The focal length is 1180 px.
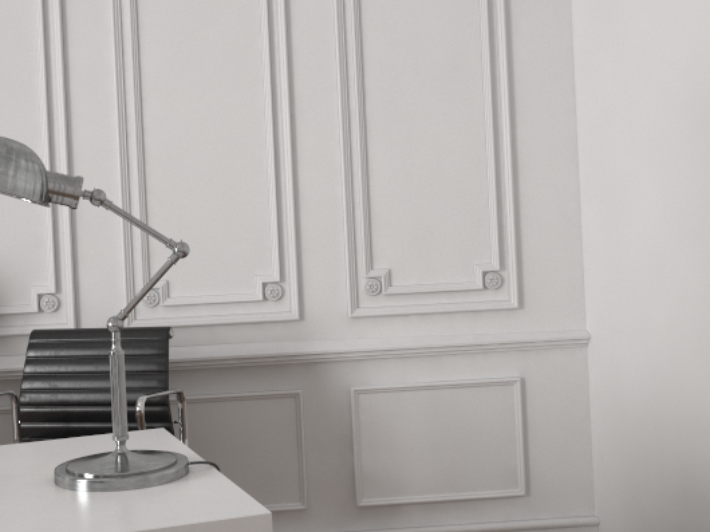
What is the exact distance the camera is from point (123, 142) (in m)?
3.97

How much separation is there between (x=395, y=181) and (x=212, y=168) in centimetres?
63

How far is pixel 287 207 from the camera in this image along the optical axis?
4035mm

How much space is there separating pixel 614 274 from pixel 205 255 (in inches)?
54.0

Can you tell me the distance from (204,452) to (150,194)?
2.93 ft

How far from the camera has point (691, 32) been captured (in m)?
3.50

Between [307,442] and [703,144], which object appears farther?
[307,442]

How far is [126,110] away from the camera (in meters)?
3.97

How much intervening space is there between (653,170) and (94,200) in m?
2.01

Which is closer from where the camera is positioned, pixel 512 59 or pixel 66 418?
pixel 66 418

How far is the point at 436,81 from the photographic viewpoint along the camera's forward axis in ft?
13.3

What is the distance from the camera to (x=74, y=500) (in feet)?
7.28

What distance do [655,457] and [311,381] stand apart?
115 centimetres

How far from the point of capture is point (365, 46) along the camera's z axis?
159 inches

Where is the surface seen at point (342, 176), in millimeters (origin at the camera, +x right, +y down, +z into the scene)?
(-44, -308, 4039)

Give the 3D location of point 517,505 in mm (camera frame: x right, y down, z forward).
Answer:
(562, 827, 4167)

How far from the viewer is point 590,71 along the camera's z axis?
4021 millimetres

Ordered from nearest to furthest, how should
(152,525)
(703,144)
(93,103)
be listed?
1. (152,525)
2. (703,144)
3. (93,103)

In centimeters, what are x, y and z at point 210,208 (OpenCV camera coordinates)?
(-49, -20, 402)

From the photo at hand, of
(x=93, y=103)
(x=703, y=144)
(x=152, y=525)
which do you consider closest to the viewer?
(x=152, y=525)

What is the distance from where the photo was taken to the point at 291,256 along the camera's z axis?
4.04 metres

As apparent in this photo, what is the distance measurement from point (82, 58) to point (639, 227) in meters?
1.93
